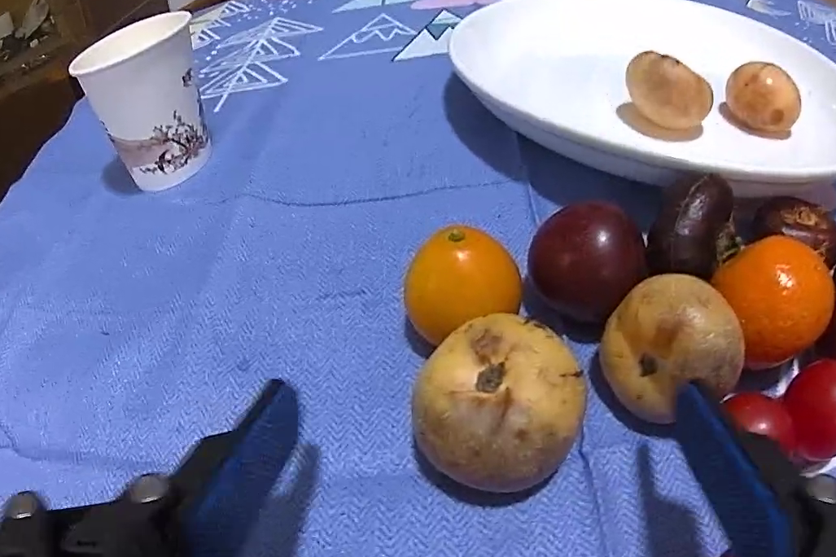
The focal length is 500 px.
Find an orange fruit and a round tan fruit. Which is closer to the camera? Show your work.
Orange fruit: at (463, 274), depth ≈ 14.4 cm
Round tan fruit: at (500, 392), depth ≈ 11.5 cm
Depths: 11.5 < 14.4
Closer to the camera: round tan fruit
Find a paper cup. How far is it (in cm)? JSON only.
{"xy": [137, 76], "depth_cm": 18.8}
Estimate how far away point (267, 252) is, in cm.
19.7
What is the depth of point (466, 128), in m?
0.260
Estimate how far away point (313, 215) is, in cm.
21.3
